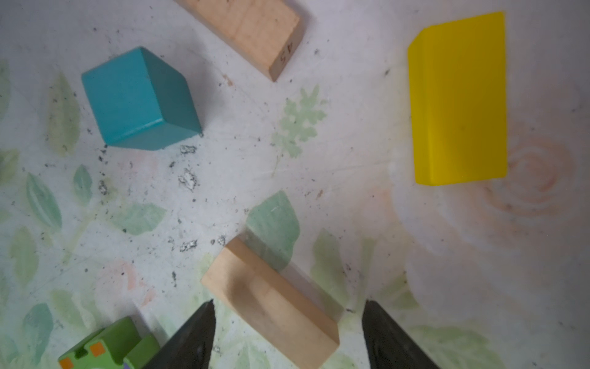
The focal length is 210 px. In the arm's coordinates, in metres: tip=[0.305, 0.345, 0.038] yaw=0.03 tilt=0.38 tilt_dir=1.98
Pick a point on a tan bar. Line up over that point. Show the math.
Tan bar: at (271, 297)
Going straight down, the gripper lands at: (290, 297)
Offset right in the image ≈ -0.010 m
Offset up in the image ≈ 0.000 m
Image right, in the arm's axes = (cos(yaw), sin(yaw)) = (cos(0.03), sin(0.03)) = (1.000, 0.030)
Image up, in the arm's axes = (-sin(yaw), cos(yaw)) = (-0.030, 1.000)
Move = offset right × image right + offset up × image up = -0.010 × (1.000, 0.030) + 0.000 × (-0.030, 1.000) = (-0.010, 0.000) m
Goal = tip + move = (0.305, 0.345) + (-0.010, 0.000) = (0.295, 0.345) m
Distance to move = √((-0.010)² + 0.000²) = 0.010 m
Already lined up (within 0.02 m)? 0.010 < 0.02, so yes
